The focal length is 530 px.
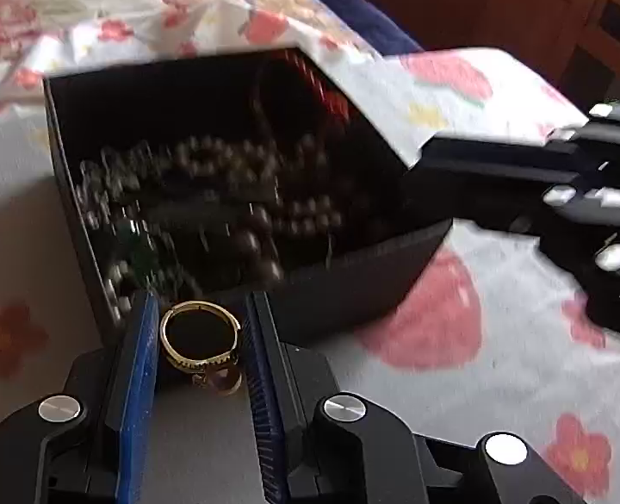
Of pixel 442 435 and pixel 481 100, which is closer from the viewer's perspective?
pixel 442 435

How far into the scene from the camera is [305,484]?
2.94 inches

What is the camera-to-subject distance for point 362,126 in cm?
22.4

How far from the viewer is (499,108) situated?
0.375 m

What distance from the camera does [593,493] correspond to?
0.646 ft

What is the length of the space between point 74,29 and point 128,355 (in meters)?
0.855

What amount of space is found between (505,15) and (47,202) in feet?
4.590

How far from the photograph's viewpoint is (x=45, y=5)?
830mm

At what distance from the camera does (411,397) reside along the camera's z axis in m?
0.210

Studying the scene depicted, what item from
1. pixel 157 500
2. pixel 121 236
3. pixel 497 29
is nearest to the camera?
pixel 157 500

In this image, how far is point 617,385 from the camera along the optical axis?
0.238 m

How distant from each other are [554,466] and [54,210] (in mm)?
254

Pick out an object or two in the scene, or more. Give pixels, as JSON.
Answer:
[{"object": "gold ring", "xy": [200, 338]}]

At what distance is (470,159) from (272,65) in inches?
5.01

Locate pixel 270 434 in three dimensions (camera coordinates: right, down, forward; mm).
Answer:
(-5, 30, 82)

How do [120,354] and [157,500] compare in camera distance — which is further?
[157,500]

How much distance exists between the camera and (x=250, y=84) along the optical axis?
24.9 cm

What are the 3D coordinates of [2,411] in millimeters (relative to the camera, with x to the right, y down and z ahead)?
(-106, 61, 161)
